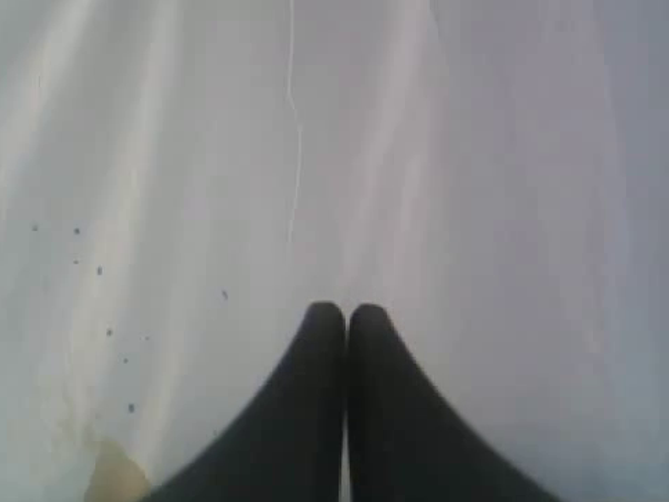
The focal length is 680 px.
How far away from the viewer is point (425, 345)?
866 mm

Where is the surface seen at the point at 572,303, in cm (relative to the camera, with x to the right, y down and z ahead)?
(28.3, 6.1, 82.0)

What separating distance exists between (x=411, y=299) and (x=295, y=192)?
0.661ft

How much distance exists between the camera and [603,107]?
79.8cm

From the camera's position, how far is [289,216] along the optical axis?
0.888 meters

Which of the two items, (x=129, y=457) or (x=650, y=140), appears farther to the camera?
(x=129, y=457)

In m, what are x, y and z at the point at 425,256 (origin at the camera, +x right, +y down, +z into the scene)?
(0.113, 0.007, 0.855)

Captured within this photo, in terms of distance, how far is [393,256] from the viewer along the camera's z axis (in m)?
0.865

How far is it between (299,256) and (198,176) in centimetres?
17.4

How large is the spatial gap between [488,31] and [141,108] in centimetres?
46.3

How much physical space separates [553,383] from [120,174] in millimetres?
619

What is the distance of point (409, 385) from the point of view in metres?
0.090

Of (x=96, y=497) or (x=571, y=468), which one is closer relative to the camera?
(x=571, y=468)

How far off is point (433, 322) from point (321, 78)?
1.114 ft

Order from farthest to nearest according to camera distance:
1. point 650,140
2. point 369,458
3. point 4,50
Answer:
point 4,50, point 650,140, point 369,458

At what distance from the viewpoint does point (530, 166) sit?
2.683 ft

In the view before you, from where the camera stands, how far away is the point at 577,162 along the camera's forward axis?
2.648 feet

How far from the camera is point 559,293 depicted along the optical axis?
2.698 ft

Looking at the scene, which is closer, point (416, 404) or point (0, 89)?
point (416, 404)

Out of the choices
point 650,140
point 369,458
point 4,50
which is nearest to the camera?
point 369,458

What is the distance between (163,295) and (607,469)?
0.596 meters

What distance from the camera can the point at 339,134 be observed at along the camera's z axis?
86.0cm

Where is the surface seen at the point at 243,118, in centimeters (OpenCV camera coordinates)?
(-11.9, -17.4, 88.0)
